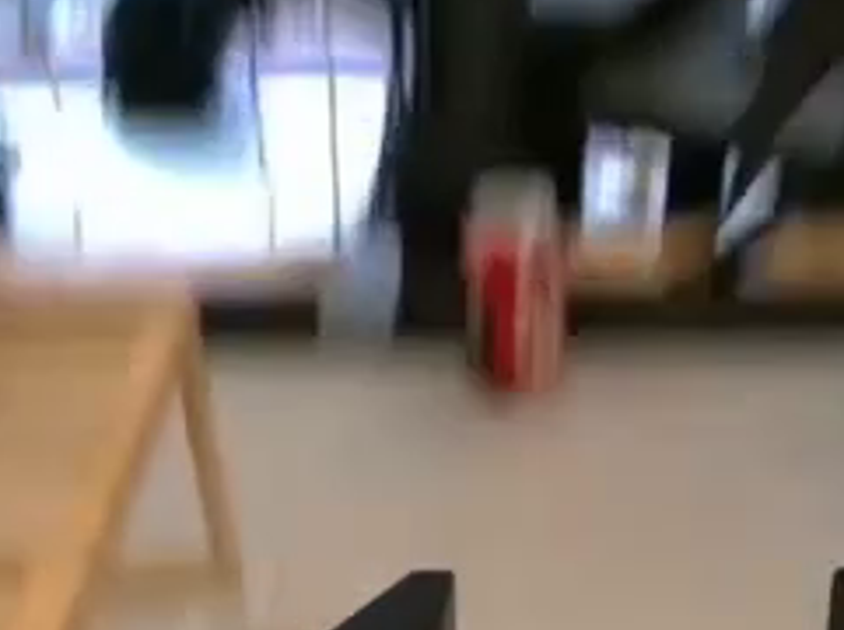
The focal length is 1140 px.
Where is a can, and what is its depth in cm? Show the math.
Position in the image: (516, 271)
Edges: (511, 172), (519, 389)
Size in pixels = √((519 − 511)² + (389 − 172)²) = 217 px
Physical size ≈ 13.4 cm
Depth = focal length × physical size ÷ size in pixels = 1140 × 13.4 ÷ 217 = 70.4 cm
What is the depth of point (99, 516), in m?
0.369
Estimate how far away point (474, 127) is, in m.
0.674
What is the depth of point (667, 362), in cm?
75.6
